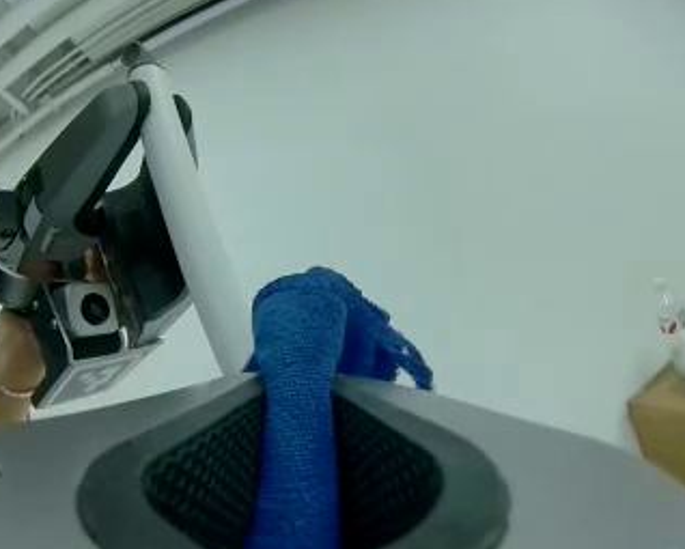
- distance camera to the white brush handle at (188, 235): 13.4 cm
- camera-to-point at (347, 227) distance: 85.5 cm
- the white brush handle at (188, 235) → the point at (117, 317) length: 8.2 cm
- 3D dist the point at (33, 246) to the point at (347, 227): 75.1 cm
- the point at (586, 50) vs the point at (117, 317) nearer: The point at (117, 317)
